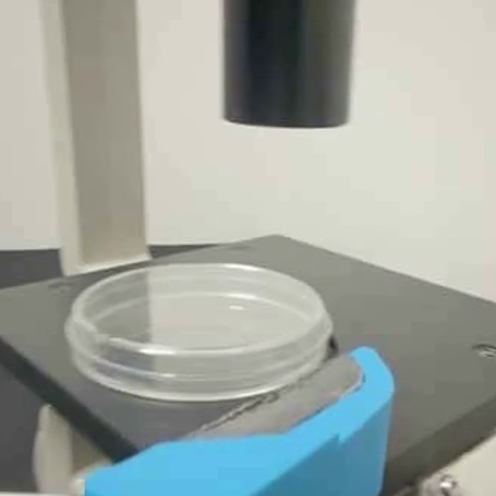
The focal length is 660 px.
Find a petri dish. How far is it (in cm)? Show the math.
Position in the image: (177, 331)
Endpoints: (67, 337), (331, 327)
Size in the image = √((331 - 67)² + (337 - 327)²) = 264 px
Actual size ≈ 8.8 cm
Distance = focal length · actual size / size in the image = 660 · 8.8 / 264 = 22.0 cm
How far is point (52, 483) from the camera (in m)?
0.29
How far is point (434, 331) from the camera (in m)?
0.24
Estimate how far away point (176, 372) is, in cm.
19.5
